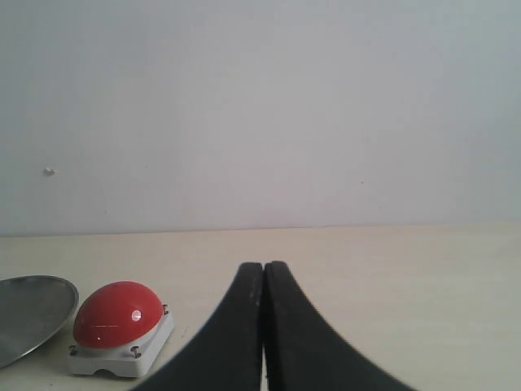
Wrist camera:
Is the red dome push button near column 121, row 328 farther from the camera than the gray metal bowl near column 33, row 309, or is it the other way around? the gray metal bowl
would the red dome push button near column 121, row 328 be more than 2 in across yes
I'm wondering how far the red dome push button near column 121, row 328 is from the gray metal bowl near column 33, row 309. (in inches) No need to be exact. roughly 8 in
